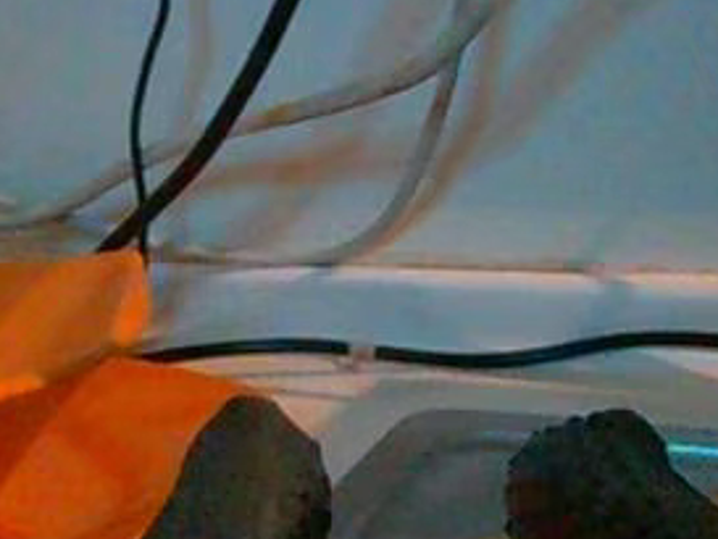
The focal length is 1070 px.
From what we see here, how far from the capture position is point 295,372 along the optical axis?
15.52 inches

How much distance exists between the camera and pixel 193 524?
3.05 inches

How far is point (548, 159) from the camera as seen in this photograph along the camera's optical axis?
1.259 feet

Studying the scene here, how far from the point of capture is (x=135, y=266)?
12.08 inches

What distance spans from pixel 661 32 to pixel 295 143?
14.2 cm

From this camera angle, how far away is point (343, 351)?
38.9 centimetres

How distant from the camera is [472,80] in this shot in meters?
0.386

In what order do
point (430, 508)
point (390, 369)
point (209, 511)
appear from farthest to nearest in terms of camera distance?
point (390, 369) > point (430, 508) > point (209, 511)

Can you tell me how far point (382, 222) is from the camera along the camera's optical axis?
0.407 meters

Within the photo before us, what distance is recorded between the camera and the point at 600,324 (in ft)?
1.238

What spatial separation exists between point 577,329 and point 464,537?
132mm

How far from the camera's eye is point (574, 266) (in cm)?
38.9

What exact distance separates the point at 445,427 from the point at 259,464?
0.799 feet

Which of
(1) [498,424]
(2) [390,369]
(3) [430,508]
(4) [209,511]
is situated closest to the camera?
(4) [209,511]

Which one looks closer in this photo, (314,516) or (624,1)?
(314,516)

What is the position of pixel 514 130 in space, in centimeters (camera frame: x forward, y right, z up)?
(38.5, 5.5, 4.9)

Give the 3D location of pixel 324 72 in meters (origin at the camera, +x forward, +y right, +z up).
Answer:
(0.404, -0.013, 0.073)

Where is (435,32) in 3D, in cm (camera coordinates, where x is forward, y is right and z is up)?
(38.6, 2.7, 8.4)

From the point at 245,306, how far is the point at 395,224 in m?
0.069

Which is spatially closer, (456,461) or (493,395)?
(456,461)

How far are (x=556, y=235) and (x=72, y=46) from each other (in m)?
0.209

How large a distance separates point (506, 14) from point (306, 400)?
0.498 ft

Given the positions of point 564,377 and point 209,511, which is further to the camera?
point 564,377
